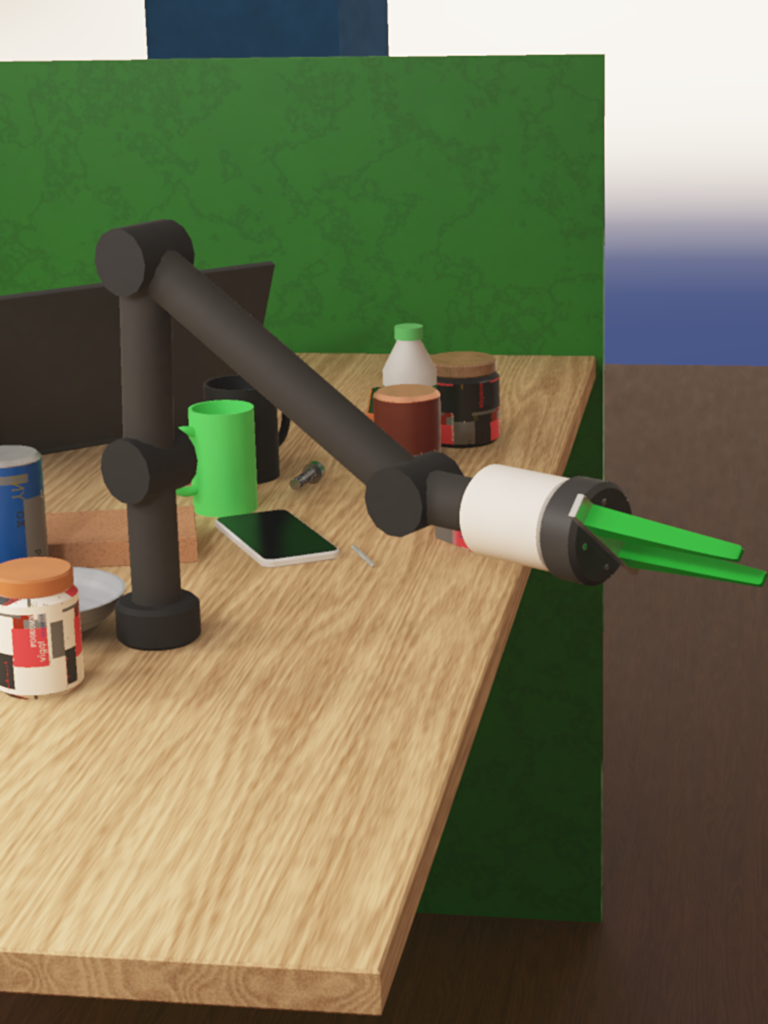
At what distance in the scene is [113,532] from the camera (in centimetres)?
201.1

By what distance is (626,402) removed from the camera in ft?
20.103

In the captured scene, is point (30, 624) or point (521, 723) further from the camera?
point (521, 723)

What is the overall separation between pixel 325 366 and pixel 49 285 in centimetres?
41.5

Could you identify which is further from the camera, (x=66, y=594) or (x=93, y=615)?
(x=93, y=615)

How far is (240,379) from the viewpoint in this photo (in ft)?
7.541

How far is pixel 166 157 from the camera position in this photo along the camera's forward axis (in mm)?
2854

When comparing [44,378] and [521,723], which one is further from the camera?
[521,723]

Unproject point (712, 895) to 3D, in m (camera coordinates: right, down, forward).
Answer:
(0.479, 0.559, 3.132)

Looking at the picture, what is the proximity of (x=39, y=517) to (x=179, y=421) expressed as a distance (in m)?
0.575

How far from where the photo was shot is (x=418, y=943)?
301.2 cm

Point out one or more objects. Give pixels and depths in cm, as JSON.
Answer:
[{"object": "bolt", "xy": [309, 475], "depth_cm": 223.3}, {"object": "phone", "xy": [276, 538], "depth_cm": 203.9}]

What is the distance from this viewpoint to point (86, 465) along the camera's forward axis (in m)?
2.351

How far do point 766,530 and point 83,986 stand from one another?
3772mm

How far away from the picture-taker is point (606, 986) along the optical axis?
2.881 metres

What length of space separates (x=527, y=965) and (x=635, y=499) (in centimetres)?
234.6

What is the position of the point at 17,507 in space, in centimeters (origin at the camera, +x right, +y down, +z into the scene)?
(-32.4, -0.4, 190.0)

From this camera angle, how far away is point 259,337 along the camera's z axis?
5.437 ft
